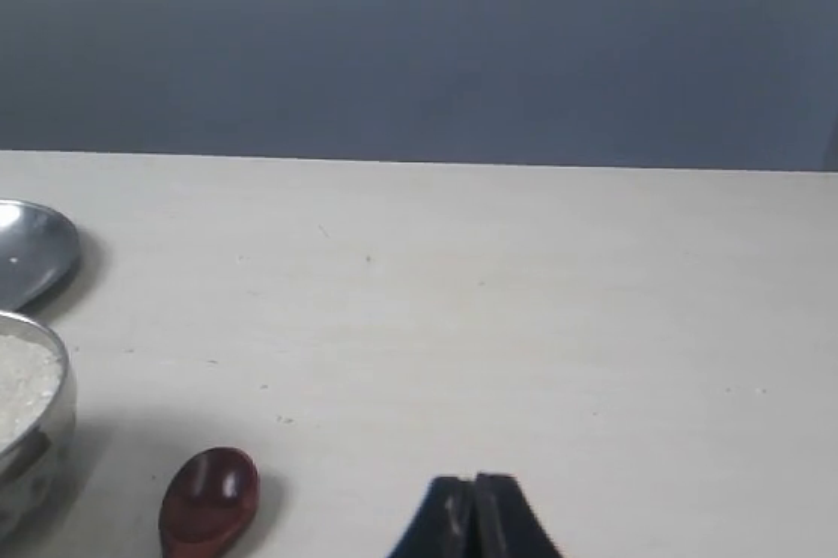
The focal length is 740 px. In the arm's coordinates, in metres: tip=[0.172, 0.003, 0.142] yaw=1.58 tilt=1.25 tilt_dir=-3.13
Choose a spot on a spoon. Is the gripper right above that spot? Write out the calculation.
Spoon: at (190, 543)
Spot straight below the gripper: below the image
Gap right in the image ≈ -0.116 m
Gap up in the image ≈ 0.111 m
Image right, in the arm's axes = (cos(yaw), sin(yaw)) = (cos(1.58), sin(1.58)) = (-0.009, 1.000)
Image up, in the arm's axes = (-sin(yaw), cos(yaw)) = (-1.000, -0.009)
Move = gap right × image right + gap up × image up = -0.116 × (-0.009, 1.000) + 0.111 × (-1.000, -0.009) = (-0.110, -0.117) m
Target = tip + move = (0.172, 0.003) + (-0.110, -0.117) = (0.062, -0.114) m
Length of the move = √((-0.110)² + (-0.117)²) = 0.161 m
Lined up (within 0.02 m)? 0.161 ≥ 0.02, so no
